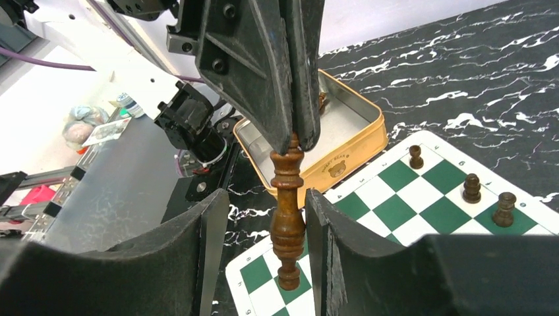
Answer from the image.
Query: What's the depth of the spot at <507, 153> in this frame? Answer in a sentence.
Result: The spot at <507, 153> appears at a camera distance of 32.3 centimetres.
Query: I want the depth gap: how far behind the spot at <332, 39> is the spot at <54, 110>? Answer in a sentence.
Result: Relative to the spot at <332, 39>, the spot at <54, 110> is further back by 118.4 centimetres.
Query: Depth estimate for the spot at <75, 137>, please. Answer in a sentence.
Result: The spot at <75, 137> has a depth from the camera of 175.1 centimetres.
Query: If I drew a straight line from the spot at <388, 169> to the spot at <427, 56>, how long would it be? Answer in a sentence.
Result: The spot at <427, 56> lies at a distance from the spot at <388, 169> of about 23.5 centimetres.
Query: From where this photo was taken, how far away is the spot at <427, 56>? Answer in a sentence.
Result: The spot at <427, 56> is at a depth of 47.5 centimetres.
